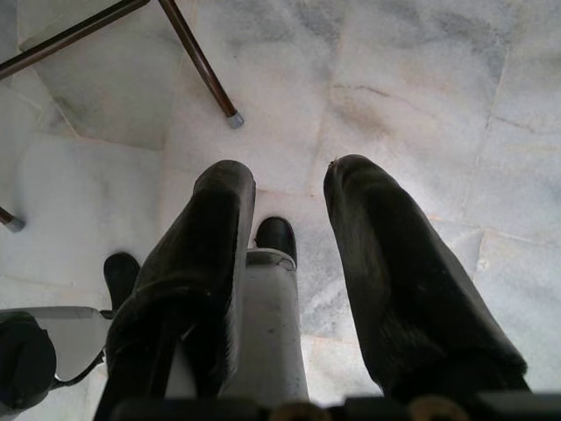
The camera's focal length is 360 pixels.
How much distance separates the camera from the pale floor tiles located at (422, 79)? ~634mm.
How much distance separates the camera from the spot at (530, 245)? ~643mm.
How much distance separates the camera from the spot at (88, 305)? ~662mm.
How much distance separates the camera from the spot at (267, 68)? ~648mm.
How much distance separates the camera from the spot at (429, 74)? ~634mm.
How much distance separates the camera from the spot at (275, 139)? ~647mm.
